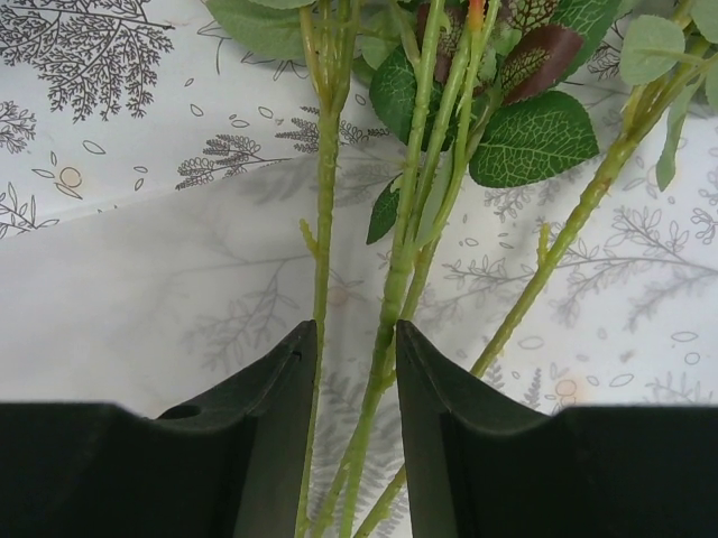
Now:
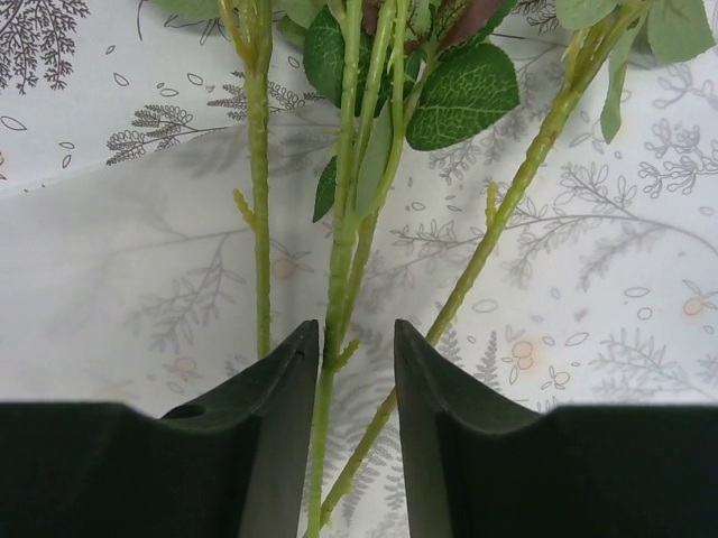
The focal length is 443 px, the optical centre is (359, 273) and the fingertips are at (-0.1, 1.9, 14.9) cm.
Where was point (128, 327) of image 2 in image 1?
[182, 345]
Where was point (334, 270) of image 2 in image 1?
[389, 295]
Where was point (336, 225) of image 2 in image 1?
[393, 254]
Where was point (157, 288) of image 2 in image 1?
[213, 309]
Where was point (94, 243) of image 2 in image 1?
[157, 263]
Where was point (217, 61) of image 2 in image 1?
[287, 96]
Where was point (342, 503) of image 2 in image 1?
[377, 532]
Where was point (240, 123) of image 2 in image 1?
[305, 155]
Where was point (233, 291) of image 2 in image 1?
[286, 316]
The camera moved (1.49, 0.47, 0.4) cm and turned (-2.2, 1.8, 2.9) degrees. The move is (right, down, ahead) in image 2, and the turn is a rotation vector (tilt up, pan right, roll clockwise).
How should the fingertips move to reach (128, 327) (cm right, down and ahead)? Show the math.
Match in image 1: (182, 345)
Lens distortion: small
With the camera's turn undone = (182, 345) rotated by (2.2, -1.8, -2.9) degrees = (170, 338)
Shift in x = 170 - 128 = 42 px
Pixels from centre = 170 - 359 = -189 px
Depth = (focal length * move right - pixels from centre * move ahead) / shift = (443 * 1.49 - (-189) * 0.4) / 42 = (660.07 - (-75.6)) / 42 = 735.67 / 42 = 17.5 cm
Right of the camera = (x - centre x) * depth / focal length = (128 - 359) * 17.5 / 443 = -9.1 cm
Down from the camera = (y - centre y) * depth / focal length = (327 - 273) * 17.5 / 443 = 2.1 cm
Offset = (right, down, depth) - fingertips = (-9.1, 2.1, 17.5) - (-0.1, 1.9, 14.9) = (-9.0, 0.2, 2.6) cm
Between the fingers? no
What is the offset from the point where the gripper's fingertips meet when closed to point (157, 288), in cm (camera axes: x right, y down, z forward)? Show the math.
Match in image 1: (213, 309)
Lens distortion: small
With the camera's turn undone = (213, 309) rotated by (2.2, -1.8, -2.9) degrees = (199, 300)
Shift in x = 199 - 157 = 42 px
Pixels from centre = 199 - 359 = -160 px
Depth = (focal length * move right - pixels from centre * move ahead) / shift = (443 * 1.49 - (-160) * 0.4) / 42 = (660.07 - (-64)) / 42 = 724.07 / 42 = 17.2 cm
Right of the camera = (x - centre x) * depth / focal length = (157 - 359) * 17.2 / 443 = -7.8 cm
Down from the camera = (y - centre y) * depth / focal length = (288 - 273) * 17.2 / 443 = 0.6 cm
Offset = (right, down, depth) - fingertips = (-7.8, 0.6, 17.2) - (-0.1, 1.9, 14.9) = (-7.7, -1.3, 2.3) cm
Between the fingers? no
